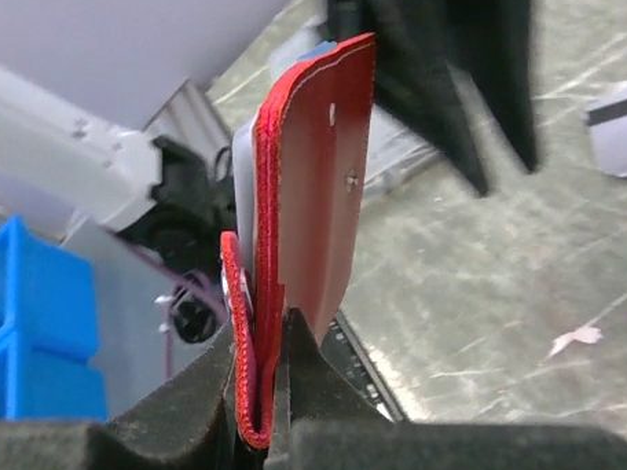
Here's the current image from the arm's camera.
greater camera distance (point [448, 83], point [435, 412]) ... point [435, 412]
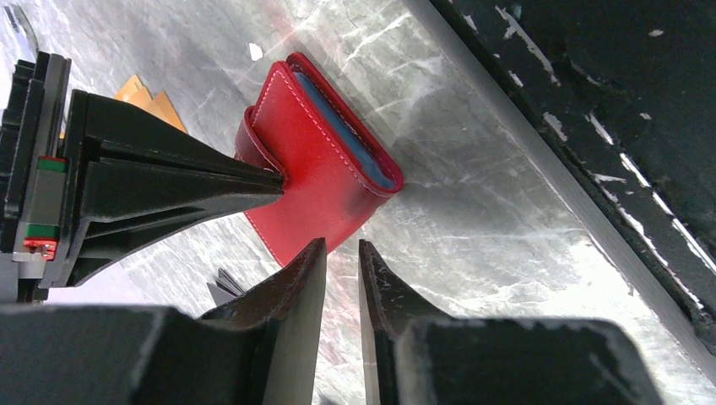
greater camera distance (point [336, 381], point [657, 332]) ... point [336, 381]
